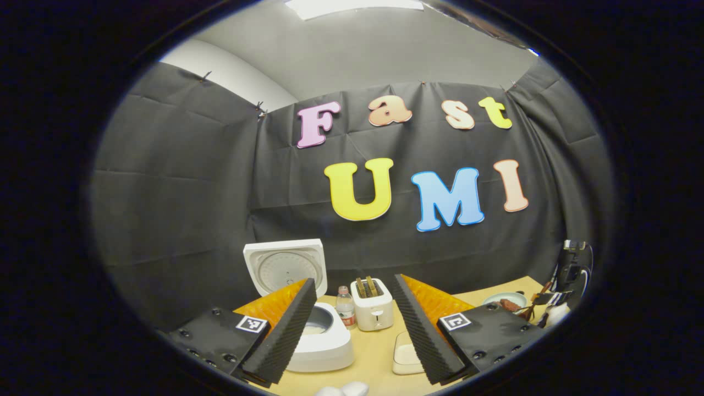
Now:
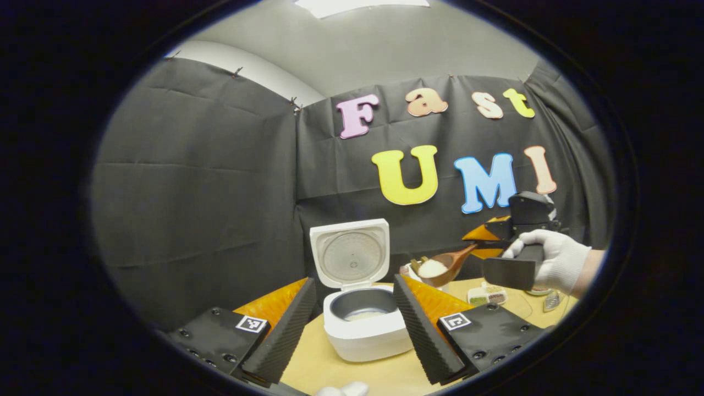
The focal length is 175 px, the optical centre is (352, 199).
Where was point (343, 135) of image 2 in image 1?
[300, 144]
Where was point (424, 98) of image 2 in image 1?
[388, 106]
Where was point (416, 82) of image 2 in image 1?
[383, 88]
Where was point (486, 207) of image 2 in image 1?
[444, 225]
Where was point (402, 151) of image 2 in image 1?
[356, 164]
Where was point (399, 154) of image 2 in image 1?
[353, 167]
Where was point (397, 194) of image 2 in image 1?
[348, 209]
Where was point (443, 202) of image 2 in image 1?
[397, 218]
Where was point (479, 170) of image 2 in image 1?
[439, 186]
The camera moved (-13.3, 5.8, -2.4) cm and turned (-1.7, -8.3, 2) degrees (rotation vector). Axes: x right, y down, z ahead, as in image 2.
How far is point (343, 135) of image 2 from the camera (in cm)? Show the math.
In image 1: (300, 144)
Lens distortion: too large to triangulate
Depth ≈ 108.2 cm
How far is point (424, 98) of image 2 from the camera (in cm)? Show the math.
In image 1: (388, 106)
Lens distortion: too large to triangulate
Depth ≈ 86.8 cm
